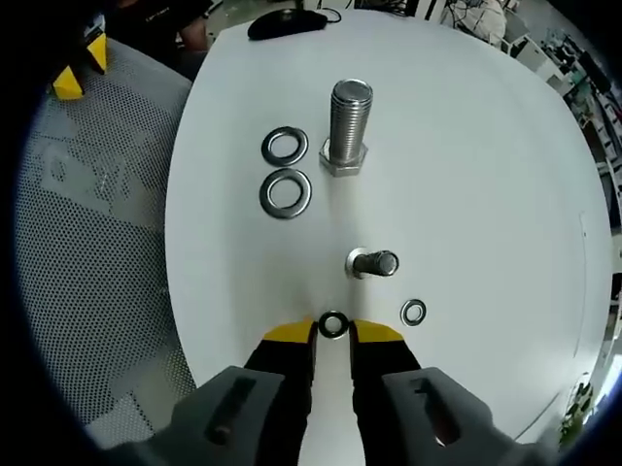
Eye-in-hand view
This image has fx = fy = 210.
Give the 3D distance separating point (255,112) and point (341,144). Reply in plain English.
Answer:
That's roughly 10.0 cm.
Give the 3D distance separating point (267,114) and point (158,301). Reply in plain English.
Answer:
That's roughly 20.1 cm.
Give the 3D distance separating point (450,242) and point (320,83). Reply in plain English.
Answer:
That's roughly 17.8 cm.
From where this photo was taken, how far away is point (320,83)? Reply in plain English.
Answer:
It's 15.6 cm away.
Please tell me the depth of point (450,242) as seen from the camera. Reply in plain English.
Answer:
The camera is 13.0 cm from point (450,242).
